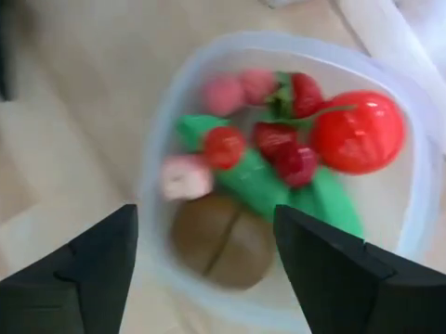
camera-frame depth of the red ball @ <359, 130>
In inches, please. Somewhere near 6.4 in.
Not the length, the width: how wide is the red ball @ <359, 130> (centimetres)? Looks like 5.2 cm.
